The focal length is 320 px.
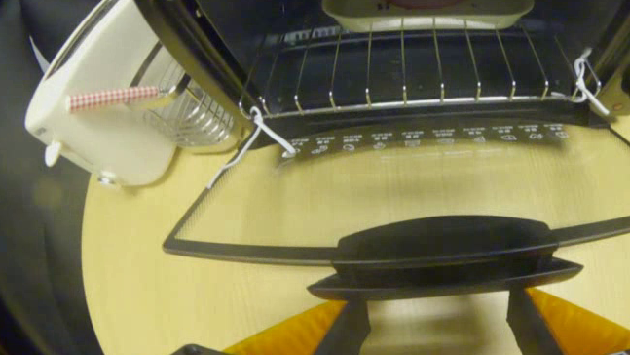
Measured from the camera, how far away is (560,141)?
19.5cm

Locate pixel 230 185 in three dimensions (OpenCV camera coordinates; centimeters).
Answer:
(-8.0, 0.9, 28.5)

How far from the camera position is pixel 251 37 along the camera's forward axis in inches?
8.48

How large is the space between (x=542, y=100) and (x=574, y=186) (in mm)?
84

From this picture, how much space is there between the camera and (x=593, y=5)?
109mm

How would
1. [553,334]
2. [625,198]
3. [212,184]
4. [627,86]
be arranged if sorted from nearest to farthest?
[553,334], [627,86], [625,198], [212,184]

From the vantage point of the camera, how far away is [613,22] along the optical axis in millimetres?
95

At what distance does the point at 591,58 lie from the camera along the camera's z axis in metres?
0.13

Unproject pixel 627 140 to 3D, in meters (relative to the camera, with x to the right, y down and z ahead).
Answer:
(0.271, -0.033, 0.169)

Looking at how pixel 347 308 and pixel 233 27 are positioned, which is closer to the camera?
pixel 347 308

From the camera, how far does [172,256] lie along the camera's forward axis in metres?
0.29

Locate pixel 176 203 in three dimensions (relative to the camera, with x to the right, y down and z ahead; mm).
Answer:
(-150, 32, 307)

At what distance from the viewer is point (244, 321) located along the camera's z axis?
239 mm

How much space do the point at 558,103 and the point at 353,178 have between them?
180 mm

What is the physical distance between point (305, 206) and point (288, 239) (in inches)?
1.31

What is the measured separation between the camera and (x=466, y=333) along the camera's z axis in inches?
6.98

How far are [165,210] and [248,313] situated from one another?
0.15 meters

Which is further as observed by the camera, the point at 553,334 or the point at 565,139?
the point at 565,139

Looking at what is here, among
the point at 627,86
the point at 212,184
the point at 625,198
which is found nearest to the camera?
the point at 627,86

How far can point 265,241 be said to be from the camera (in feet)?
0.83

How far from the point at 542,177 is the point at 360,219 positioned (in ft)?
0.49

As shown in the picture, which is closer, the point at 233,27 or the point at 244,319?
the point at 233,27

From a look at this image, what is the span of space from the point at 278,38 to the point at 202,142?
0.13 m
